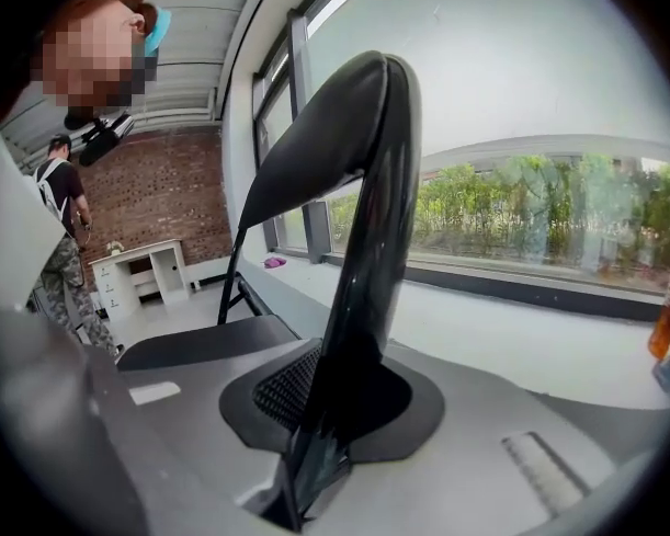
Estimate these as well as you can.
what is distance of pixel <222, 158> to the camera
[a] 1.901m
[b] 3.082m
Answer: [a]
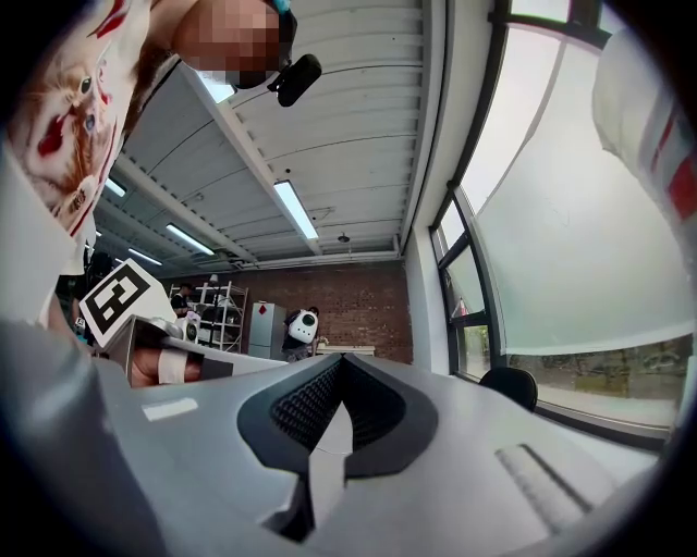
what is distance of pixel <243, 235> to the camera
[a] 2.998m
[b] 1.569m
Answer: [a]
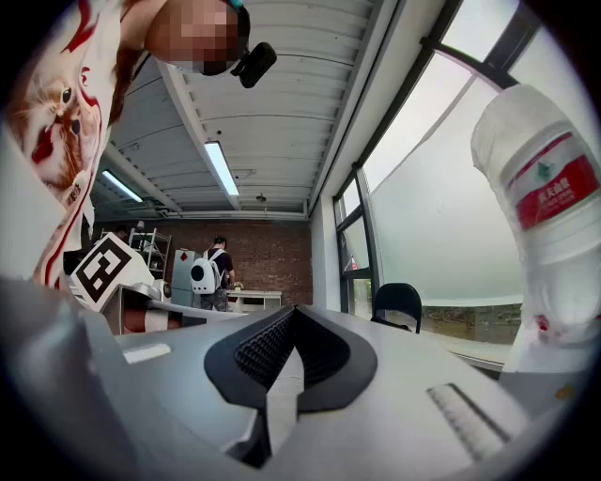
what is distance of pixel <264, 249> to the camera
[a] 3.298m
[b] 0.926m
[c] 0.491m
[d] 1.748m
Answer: [a]
